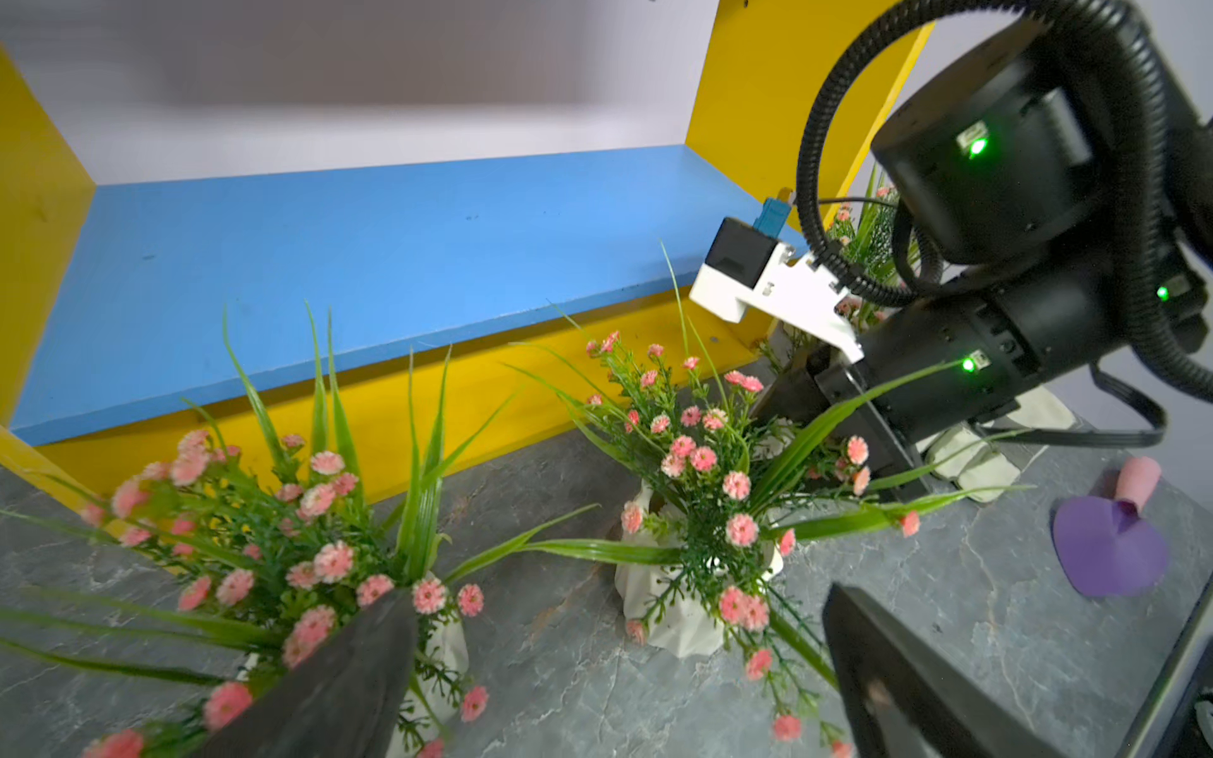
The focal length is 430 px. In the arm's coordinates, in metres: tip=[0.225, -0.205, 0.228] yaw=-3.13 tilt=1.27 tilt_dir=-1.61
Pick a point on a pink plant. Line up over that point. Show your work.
Pink plant: pixel (229, 701)
Going straight down, the gripper lands at: (576, 691)
Gap right in the picture: about -0.093 m
Gap up in the picture: about -0.010 m
Picture right, in the arm's axes = (cos(yaw), sin(yaw)) = (cos(-3.13), sin(-3.13)) = (-1.000, -0.012)
Picture up, in the arm's axes = (-sin(yaw), cos(yaw)) = (0.012, -1.000)
Move = gap right * picture right + gap up * picture up = -0.093 * (-1.000, -0.012) + (-0.010) * (0.012, -1.000) = (0.093, 0.011) m
New position = tip + move = (0.225, -0.205) + (0.093, 0.011) = (0.318, -0.194) m
Distance to move = sqrt(0.093^2 + 0.011^2) = 0.094 m
Lined up before the move (within 0.02 m)? 0.094 >= 0.02, so no
